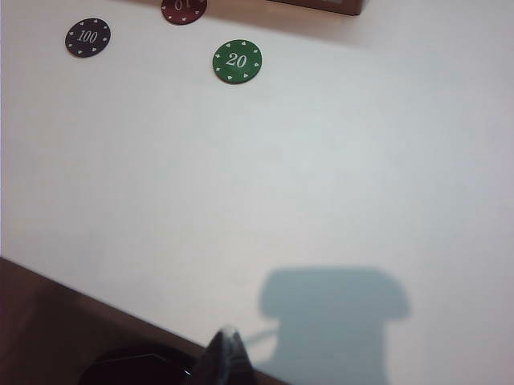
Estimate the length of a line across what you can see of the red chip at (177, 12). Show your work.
Physical span ≈ 3.5 cm
Edges: (162, 12), (203, 12)
Apparent span = 203 − 162 = 41 px
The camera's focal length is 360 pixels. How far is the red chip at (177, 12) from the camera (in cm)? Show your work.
Depth = focal length × physical span / apparent span = 360 × 3.5 / 41 = 30.7 cm
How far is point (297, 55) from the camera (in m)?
0.282
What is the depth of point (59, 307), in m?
0.242
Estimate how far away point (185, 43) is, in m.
0.296
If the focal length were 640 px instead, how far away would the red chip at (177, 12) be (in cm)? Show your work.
Depth = focal length × physical span / apparent span = 640 × 3.5 / 41 = 54.6 cm
